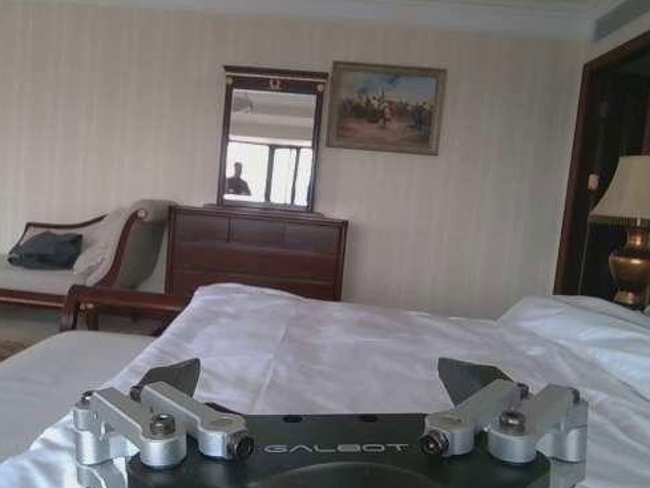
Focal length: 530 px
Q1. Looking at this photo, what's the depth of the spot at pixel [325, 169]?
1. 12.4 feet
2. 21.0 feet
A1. 1

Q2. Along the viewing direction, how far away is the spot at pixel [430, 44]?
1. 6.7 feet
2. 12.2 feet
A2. 2

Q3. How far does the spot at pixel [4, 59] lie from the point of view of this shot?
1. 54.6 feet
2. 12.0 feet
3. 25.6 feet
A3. 2

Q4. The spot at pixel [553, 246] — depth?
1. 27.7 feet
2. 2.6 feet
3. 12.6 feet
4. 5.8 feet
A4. 3

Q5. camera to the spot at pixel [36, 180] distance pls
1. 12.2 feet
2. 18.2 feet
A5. 1

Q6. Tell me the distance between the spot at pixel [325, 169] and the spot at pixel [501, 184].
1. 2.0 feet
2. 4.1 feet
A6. 2

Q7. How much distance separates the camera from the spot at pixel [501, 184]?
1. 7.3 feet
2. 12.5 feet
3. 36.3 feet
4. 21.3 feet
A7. 2

